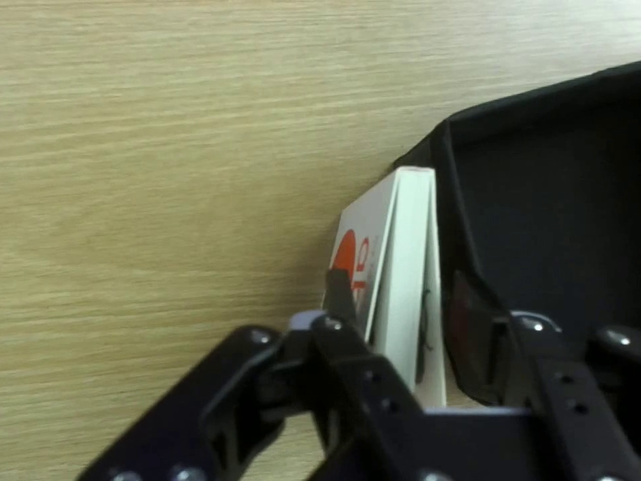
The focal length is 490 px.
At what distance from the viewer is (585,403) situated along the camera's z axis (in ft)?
0.294

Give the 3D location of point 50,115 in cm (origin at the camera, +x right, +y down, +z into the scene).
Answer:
(-13.9, -6.4, 25.2)

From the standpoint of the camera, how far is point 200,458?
0.083m

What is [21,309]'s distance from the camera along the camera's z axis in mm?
243

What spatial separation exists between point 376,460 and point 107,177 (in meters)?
0.223

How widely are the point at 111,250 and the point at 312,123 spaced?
0.125 metres

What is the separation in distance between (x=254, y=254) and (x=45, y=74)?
142 mm

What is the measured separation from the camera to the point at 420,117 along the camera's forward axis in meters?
0.278

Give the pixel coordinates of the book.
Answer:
(404,260)

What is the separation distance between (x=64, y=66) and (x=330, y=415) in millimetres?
239

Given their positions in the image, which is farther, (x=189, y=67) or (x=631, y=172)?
(x=631, y=172)

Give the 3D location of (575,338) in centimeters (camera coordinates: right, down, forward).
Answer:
(14.1, 5.4, 27.3)

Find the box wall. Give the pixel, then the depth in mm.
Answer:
(454, 201), 189 mm

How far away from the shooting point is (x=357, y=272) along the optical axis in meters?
0.193

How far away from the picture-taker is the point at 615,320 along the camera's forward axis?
0.276 meters

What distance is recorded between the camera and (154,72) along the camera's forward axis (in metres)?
0.261

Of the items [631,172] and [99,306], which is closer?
[99,306]

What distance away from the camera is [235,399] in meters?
0.098
